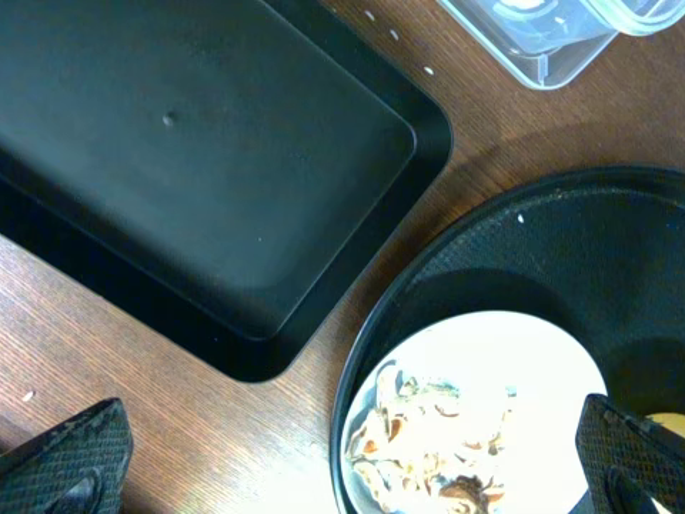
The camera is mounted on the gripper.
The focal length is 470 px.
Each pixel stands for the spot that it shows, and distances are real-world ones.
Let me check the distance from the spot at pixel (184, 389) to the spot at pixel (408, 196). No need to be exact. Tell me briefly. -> Just about 19cm.
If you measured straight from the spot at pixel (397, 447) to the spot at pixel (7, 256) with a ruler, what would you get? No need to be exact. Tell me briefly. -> That's roughly 27cm.
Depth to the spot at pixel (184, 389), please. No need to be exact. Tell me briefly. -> It's roughly 30cm from the lens.
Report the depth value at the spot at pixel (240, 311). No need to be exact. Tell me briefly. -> Roughly 30cm.
